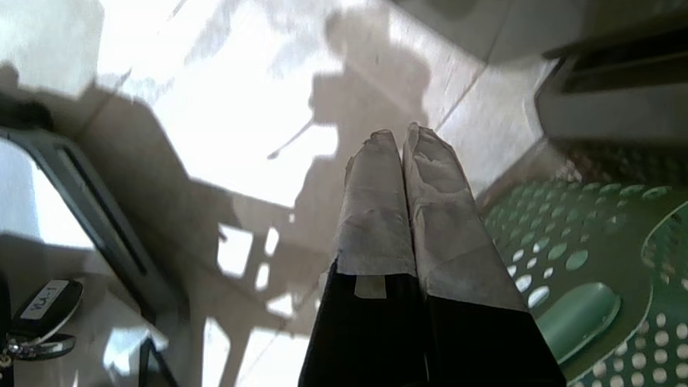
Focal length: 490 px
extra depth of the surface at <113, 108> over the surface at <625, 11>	264 millimetres
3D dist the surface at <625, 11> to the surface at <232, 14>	421 millimetres
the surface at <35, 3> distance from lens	556 millimetres
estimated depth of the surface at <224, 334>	628 millimetres
